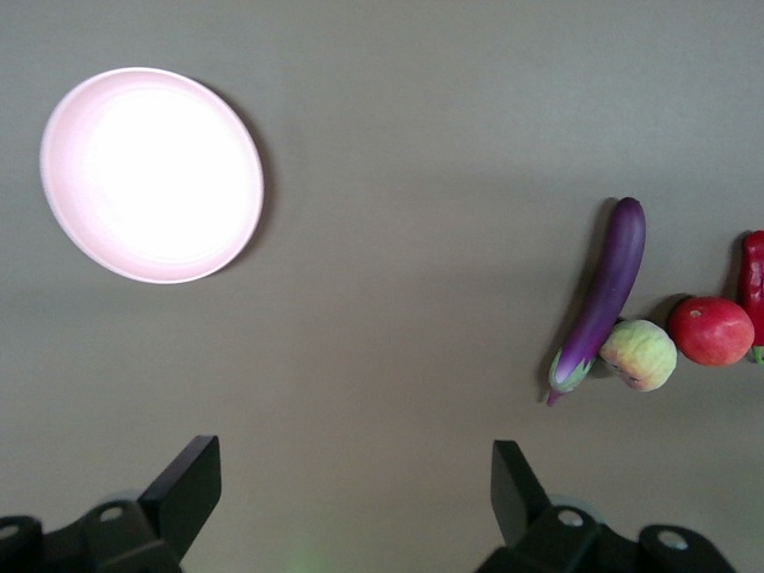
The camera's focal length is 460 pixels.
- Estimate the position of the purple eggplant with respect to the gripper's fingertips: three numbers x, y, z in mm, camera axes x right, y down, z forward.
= (253, -75, 325)
